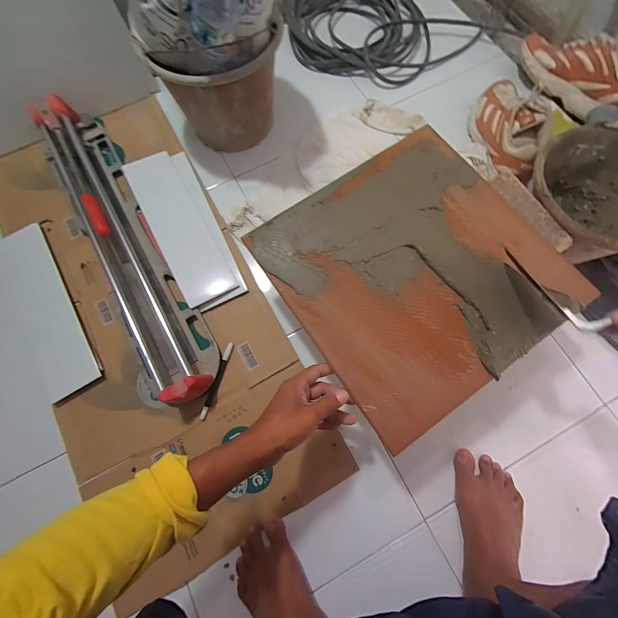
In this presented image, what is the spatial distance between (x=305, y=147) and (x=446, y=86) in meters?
0.438

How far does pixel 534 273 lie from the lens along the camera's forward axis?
43.7cm

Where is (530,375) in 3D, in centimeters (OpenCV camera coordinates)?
(42.7, 12.8, 54.5)

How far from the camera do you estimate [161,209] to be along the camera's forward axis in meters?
0.630

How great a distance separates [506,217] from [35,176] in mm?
1011

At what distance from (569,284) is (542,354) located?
7.32 inches

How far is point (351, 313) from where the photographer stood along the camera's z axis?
427mm

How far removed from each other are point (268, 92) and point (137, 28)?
24.6cm

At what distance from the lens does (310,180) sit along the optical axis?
669mm

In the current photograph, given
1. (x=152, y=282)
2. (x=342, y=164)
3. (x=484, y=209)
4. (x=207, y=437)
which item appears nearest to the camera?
(x=484, y=209)

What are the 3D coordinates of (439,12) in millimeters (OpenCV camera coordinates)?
(361, -819, 782)

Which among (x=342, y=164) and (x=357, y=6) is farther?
(x=357, y=6)

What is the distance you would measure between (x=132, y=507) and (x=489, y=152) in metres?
0.856

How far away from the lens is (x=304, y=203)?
47.9 centimetres

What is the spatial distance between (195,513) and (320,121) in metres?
0.810

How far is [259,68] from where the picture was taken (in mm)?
556

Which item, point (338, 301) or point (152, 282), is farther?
point (152, 282)

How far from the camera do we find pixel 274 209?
0.640m

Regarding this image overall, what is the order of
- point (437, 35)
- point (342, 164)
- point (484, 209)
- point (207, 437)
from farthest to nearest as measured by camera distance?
1. point (437, 35)
2. point (342, 164)
3. point (207, 437)
4. point (484, 209)

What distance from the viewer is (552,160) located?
21.34 inches

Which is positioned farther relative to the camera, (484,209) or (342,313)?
(484,209)

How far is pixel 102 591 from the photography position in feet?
0.738

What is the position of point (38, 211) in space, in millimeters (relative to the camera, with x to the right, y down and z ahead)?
(-626, -226, 654)
